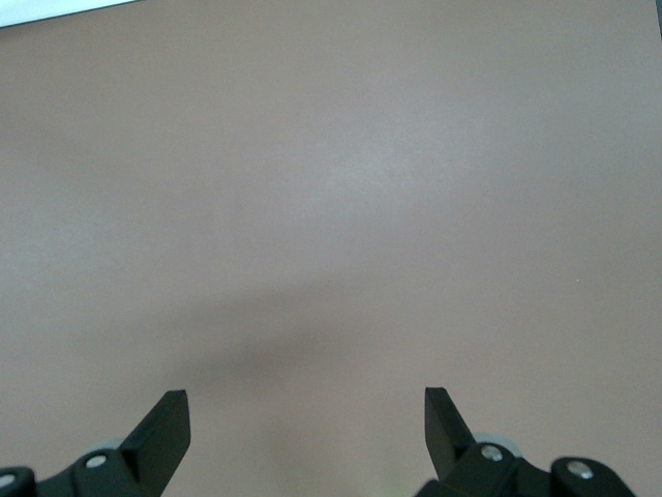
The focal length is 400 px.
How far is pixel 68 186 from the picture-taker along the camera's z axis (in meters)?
0.65

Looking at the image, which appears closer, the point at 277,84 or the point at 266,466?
the point at 277,84

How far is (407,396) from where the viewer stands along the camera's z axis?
0.67 meters

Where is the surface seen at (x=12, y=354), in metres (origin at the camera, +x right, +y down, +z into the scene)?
(-0.540, 0.176, 0.668)

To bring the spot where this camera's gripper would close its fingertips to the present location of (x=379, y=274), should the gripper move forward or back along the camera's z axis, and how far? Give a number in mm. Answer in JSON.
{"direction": "forward", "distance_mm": 493}

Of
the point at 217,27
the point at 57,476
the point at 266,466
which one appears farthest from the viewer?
the point at 266,466

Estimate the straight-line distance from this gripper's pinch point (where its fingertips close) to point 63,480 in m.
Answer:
0.09

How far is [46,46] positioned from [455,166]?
0.68 meters

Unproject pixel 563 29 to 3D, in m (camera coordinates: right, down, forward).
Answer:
(0.363, -0.349, 0.627)

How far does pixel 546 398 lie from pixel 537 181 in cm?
36.2

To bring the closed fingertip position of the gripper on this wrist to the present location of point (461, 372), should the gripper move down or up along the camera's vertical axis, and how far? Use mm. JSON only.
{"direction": "down", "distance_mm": 144}

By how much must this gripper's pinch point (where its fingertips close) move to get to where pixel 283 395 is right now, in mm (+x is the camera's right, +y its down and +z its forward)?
(-73, 184, 508)

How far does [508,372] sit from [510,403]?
0.05 meters

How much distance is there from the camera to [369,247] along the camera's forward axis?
65.4 cm

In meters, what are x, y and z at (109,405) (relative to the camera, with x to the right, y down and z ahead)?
(-0.381, 0.263, 0.674)

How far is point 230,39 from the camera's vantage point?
63.0 cm

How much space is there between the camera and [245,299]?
2.169 ft

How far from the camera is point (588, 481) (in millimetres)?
91

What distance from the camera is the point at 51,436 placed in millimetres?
678

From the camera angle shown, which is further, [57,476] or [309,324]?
[309,324]

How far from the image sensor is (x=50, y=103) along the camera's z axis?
638 millimetres

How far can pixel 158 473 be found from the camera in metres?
0.13

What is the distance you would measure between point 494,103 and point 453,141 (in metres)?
0.09

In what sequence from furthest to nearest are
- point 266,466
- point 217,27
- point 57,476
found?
point 266,466 → point 217,27 → point 57,476

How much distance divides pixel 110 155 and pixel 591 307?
82.7cm

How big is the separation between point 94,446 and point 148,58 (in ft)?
2.14

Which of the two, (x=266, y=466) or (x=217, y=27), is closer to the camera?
(x=217, y=27)
